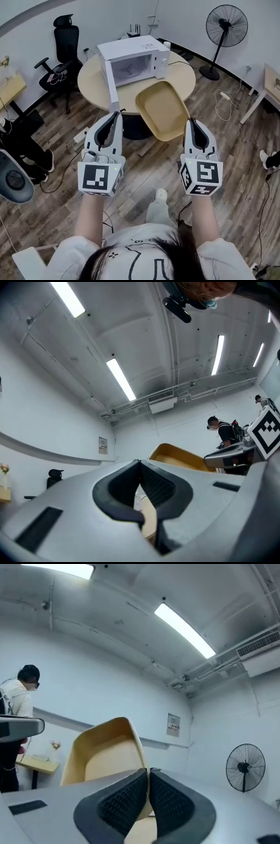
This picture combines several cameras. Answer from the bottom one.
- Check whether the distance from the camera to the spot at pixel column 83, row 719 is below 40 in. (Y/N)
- N
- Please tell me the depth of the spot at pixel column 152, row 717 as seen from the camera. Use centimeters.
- Roughly 254.4 cm.
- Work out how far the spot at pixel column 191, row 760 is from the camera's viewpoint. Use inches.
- It's roughly 104.5 in from the lens.
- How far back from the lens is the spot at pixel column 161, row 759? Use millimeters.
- The depth is 2522 mm.
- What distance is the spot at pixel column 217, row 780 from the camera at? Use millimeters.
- Its depth is about 1861 mm.
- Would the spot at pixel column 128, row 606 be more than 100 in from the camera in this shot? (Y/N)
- N
